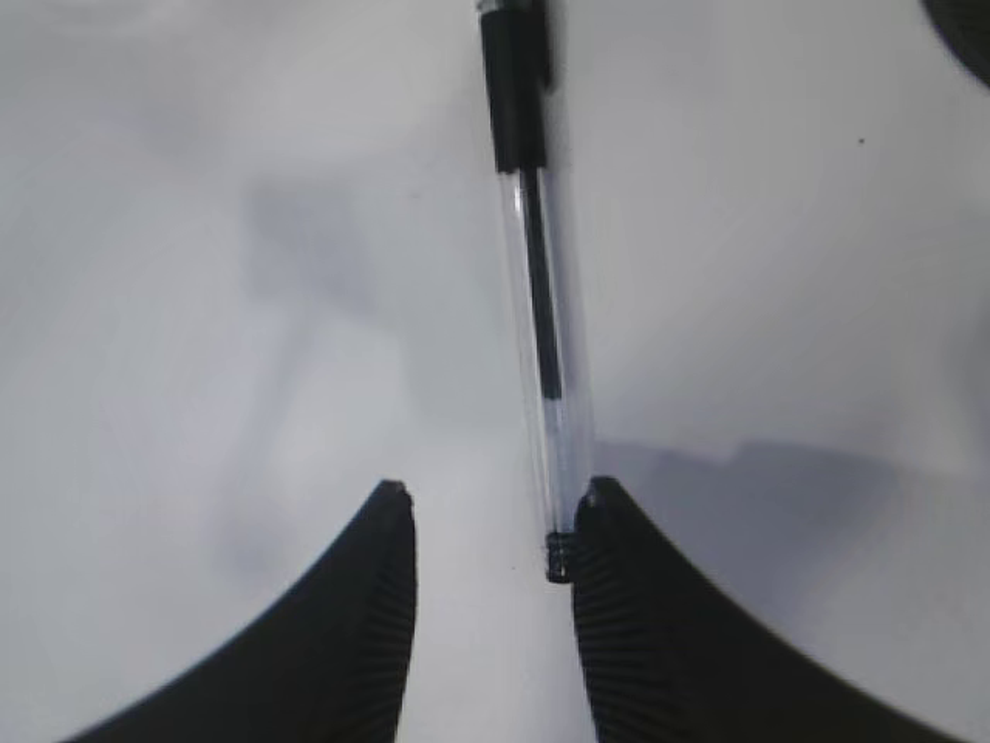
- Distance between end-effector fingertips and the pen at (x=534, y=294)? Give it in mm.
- 50 mm
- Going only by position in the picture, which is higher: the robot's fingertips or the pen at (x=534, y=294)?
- the pen at (x=534, y=294)
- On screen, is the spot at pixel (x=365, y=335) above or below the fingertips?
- above
